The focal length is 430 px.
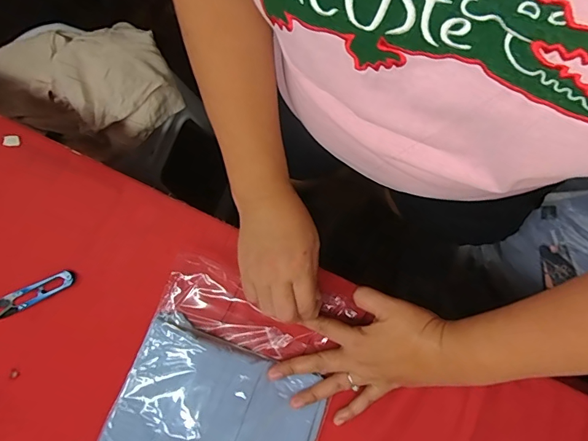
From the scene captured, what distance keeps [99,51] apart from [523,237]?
852 mm

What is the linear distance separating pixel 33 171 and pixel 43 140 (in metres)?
0.04

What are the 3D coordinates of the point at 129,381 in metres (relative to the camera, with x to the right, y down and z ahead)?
(-0.176, 0.173, 0.464)

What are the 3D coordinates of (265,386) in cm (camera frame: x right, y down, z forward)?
(-3.1, 17.6, 45.7)

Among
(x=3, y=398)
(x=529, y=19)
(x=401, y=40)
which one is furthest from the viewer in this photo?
(x=3, y=398)

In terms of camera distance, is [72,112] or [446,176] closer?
[446,176]

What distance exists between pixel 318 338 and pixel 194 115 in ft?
1.93

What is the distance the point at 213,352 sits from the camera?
45.6 cm

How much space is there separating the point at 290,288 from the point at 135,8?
5.609ft

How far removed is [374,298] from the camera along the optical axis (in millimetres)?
431

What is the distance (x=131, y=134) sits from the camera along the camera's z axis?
76.8cm

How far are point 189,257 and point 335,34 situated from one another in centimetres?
32.3

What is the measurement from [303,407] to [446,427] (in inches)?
6.11

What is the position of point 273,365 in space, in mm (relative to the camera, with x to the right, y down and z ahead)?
(-22, 158, 465)

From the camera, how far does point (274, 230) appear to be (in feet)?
1.43

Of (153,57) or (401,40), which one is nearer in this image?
(401,40)

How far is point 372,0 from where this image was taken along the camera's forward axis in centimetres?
21.3

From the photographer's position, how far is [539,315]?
0.33 meters

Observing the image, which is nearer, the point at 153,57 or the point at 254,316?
the point at 254,316

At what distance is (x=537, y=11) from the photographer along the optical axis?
0.590 feet

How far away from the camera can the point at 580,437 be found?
17.54 inches

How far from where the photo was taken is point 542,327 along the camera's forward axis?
32.4cm

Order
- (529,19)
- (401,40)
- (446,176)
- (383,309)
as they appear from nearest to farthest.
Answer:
(529,19), (401,40), (446,176), (383,309)
